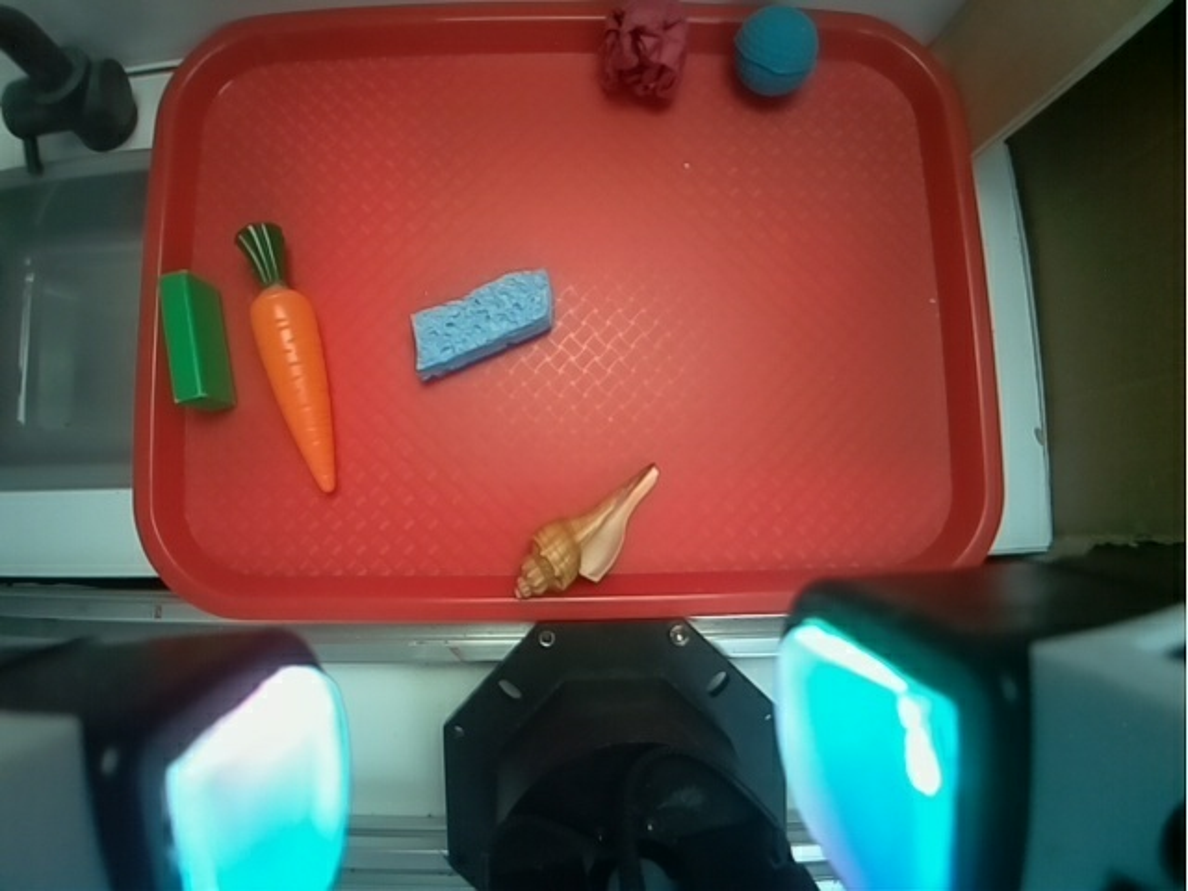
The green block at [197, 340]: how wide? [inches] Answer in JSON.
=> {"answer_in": 1.0}
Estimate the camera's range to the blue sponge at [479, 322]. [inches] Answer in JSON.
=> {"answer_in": 11.2}
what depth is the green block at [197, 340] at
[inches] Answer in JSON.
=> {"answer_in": 10.8}
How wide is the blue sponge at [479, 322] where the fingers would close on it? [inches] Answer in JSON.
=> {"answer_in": 1.2}
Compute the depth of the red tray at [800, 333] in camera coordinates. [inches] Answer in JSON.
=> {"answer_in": 11.9}
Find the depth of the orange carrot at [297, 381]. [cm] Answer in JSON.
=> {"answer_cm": 27.5}
